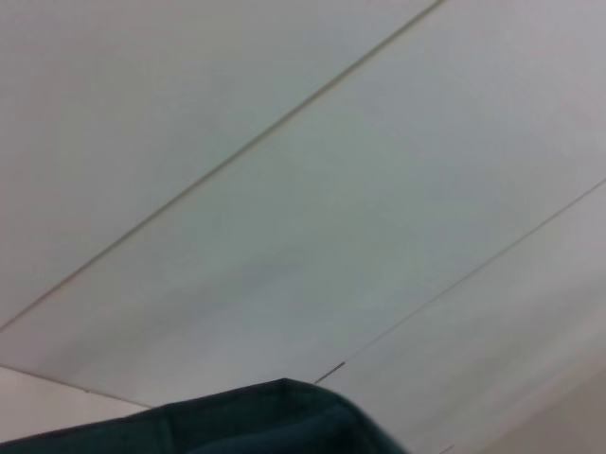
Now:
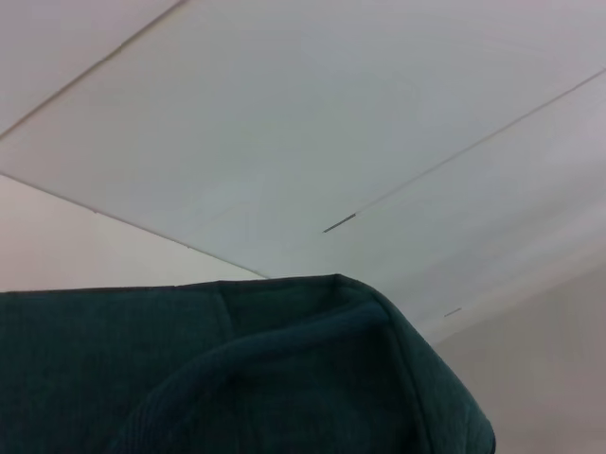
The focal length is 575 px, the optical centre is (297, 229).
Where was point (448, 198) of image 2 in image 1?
[432, 337]
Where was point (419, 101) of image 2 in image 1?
[399, 254]
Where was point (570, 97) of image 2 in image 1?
[533, 237]
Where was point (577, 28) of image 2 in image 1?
[532, 180]
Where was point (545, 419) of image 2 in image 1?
out of view
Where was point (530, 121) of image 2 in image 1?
[500, 261]
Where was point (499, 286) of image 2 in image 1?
[490, 417]
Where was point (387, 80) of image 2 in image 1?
[369, 239]
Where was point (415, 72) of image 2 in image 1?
[393, 229]
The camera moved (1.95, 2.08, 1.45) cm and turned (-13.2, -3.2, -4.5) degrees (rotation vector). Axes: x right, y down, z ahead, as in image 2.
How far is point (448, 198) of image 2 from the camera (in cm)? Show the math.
Match in image 1: (432, 337)
Lens distortion: small
Corrected for the turn = (432, 337) rotated by (13.2, 3.2, 4.5) degrees = (460, 215)
Disparity in y = 215 - 198 = 17 px
Pixels from centre = 215 - 229 = -14 px
Depth = (focal length * move down - pixels from centre * move ahead) / disparity = (575 * 2.08 - (-14) * 1.45) / 17 = (1196 - (-20.3)) / 17 = 1216.3 / 17 = 71.5 cm
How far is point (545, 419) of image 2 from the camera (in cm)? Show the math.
Match in image 1: out of view, so can't triangulate
Depth by eye: about 144.7 cm
